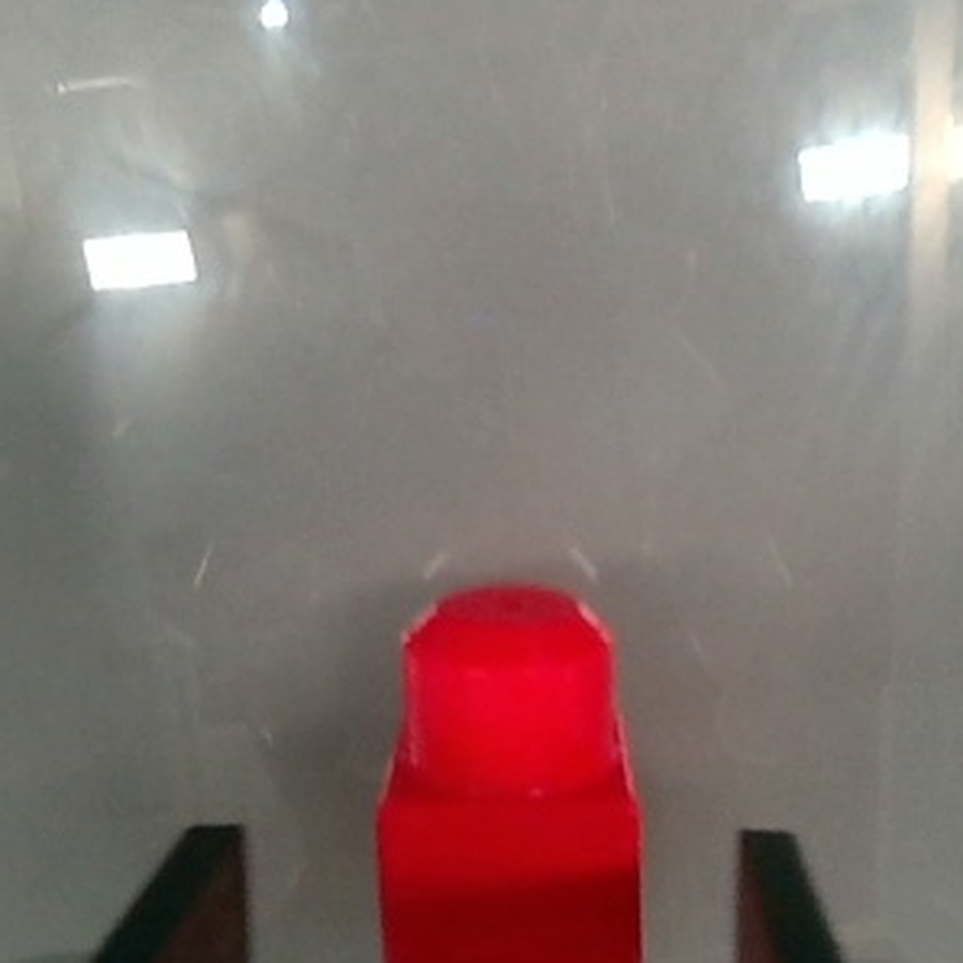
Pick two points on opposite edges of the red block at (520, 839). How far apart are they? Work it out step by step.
Actual size ≈ 3.1 cm
Endpoints: (376, 842), (641, 838)
Size in the image = √((641 - 376)² + (842 - 838)²) = 265 px
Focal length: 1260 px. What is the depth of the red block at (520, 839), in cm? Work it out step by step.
Depth = focal length · actual size / size in the image = 1260 · 3.1 / 265 = 14.7 cm
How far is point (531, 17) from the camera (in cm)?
16.3
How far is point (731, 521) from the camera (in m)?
0.175
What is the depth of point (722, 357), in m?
0.171
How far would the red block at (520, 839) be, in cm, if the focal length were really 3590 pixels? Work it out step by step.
Depth = focal length · actual size / size in the image = 3590 · 3.1 / 265 = 42.0 cm
